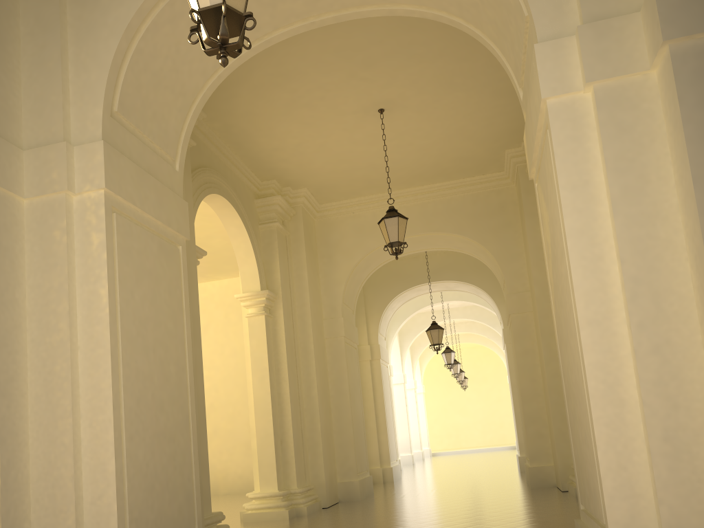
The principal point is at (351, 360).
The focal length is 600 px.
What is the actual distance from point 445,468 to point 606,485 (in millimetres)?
17576

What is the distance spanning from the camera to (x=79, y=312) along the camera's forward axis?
5.01 meters

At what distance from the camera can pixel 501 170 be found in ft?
41.6

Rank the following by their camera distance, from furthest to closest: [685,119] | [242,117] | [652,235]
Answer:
[242,117]
[652,235]
[685,119]

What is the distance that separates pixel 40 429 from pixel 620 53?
5148 mm

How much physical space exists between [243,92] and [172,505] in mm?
6395

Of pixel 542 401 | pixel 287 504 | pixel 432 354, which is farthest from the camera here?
pixel 432 354

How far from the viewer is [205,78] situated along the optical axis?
6341mm

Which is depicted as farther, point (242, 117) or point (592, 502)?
point (242, 117)

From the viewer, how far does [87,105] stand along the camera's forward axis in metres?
5.22

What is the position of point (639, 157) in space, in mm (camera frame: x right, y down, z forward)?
(1927, -1362, 4042)

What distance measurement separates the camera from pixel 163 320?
5798mm

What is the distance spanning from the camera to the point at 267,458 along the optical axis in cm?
1119

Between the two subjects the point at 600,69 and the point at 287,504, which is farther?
the point at 287,504

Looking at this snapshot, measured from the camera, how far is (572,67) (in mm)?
4272

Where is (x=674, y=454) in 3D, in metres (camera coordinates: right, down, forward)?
(2.04, 0.60, 3.80)

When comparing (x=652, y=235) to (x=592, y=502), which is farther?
(x=592, y=502)

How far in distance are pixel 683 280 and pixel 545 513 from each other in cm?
543

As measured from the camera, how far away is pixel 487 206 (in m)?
12.9

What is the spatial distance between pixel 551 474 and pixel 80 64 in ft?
34.3

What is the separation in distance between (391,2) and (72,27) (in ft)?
9.86

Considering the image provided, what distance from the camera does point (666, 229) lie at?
3.95 metres

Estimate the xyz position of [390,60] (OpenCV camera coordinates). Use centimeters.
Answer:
(55, -428, 859)
